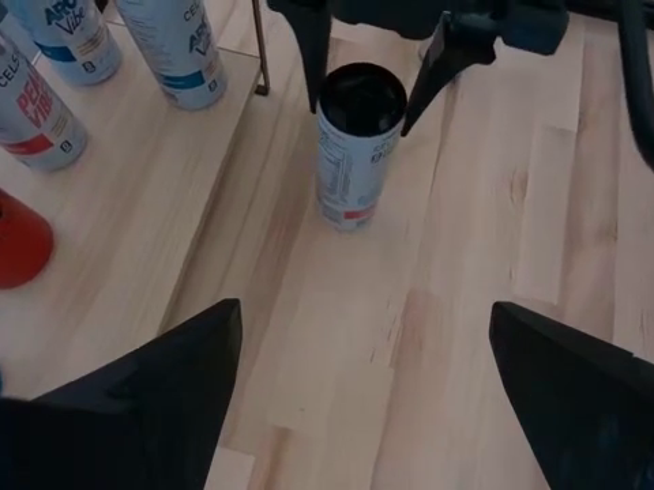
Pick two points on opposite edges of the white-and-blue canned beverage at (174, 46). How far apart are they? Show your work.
True span: about 5.4 cm
Edges: (147, 61), (211, 27)
Apparent span = sqrt((211 - 147)^2 + (61 - 27)^2) = 72 px
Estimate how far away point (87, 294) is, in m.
0.333
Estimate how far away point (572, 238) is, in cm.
41.8
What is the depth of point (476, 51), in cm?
23.3
